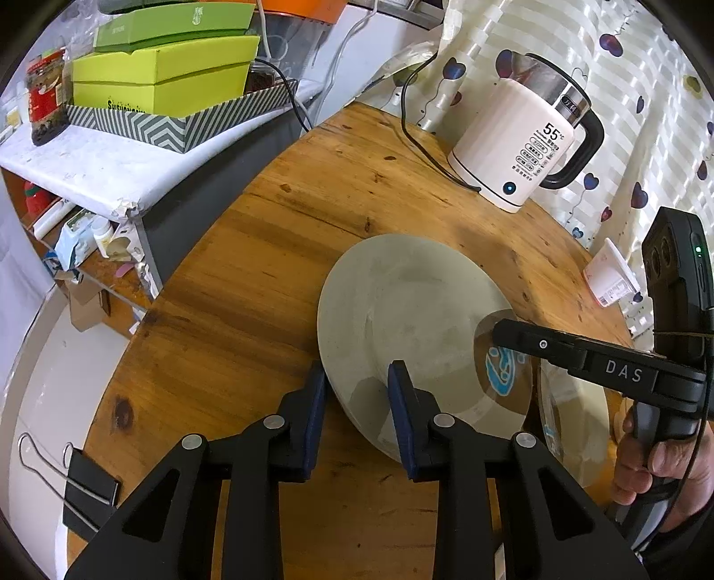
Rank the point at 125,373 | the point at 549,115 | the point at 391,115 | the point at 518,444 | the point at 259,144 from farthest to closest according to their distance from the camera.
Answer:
the point at 391,115 > the point at 259,144 > the point at 549,115 > the point at 125,373 > the point at 518,444

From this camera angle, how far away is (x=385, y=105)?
451 millimetres

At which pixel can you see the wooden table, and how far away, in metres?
[276, 250], 0.165 metres

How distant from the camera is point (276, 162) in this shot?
0.706 ft

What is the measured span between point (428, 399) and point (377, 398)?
0.034 metres

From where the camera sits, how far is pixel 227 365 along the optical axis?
0.392 feet

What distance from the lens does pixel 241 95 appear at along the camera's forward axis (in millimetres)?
256

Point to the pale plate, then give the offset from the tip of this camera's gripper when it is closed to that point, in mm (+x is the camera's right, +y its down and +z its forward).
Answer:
(414,321), offset (36, -22, 30)

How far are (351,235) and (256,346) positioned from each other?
0.352 ft

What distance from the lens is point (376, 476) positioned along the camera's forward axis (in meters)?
0.114

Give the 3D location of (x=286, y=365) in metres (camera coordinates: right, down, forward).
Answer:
(-0.034, 0.033, 0.131)

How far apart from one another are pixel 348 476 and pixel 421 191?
26.9 centimetres

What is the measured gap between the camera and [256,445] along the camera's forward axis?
0.215ft

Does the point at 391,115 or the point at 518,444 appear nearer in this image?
the point at 518,444

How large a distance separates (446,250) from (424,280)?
0.108ft

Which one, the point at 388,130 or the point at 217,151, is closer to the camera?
the point at 217,151

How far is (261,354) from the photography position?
0.422 feet

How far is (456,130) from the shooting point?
44.7 cm

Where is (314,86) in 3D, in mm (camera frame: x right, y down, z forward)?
(-77, -409, 409)
